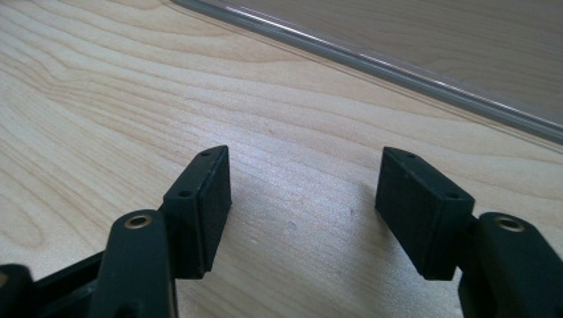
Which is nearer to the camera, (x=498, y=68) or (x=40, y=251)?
(x=40, y=251)

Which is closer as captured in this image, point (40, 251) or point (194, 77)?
point (40, 251)

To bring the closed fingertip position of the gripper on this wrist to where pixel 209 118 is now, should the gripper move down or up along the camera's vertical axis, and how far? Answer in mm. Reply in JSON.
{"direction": "up", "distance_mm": 24}

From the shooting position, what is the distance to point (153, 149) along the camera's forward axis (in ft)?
0.394

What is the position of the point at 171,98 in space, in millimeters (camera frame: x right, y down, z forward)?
(-50, -28, 133)

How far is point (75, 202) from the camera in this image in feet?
0.355

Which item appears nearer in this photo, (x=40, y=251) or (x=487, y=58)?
(x=40, y=251)

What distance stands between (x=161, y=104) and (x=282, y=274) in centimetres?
9.2

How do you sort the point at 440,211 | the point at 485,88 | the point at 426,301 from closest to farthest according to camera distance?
the point at 440,211, the point at 426,301, the point at 485,88

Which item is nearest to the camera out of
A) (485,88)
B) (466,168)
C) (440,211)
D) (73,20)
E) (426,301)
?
(440,211)

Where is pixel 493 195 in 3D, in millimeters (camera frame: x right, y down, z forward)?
(83, 14, 112)

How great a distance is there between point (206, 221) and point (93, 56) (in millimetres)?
130

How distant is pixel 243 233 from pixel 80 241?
0.057m

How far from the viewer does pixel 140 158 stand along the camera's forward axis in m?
0.118

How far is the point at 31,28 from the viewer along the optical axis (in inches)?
6.19

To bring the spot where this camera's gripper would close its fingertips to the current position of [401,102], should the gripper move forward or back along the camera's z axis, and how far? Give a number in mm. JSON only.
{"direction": "forward", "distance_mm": 21}

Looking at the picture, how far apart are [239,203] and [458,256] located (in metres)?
0.071

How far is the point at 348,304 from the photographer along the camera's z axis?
0.093 metres

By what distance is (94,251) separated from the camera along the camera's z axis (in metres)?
0.099

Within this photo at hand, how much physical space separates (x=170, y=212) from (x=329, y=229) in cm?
5.9

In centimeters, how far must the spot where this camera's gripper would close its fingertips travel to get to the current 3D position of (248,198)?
2.3

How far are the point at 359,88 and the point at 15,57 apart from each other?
0.174 meters

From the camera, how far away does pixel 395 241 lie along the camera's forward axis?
103mm

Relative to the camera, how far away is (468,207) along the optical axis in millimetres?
65

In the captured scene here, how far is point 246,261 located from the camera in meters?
0.099

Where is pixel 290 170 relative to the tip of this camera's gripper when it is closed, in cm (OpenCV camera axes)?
(-0.5, -0.2, 0.3)

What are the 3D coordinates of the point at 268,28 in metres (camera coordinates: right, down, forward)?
(-0.007, -0.071, 0.157)
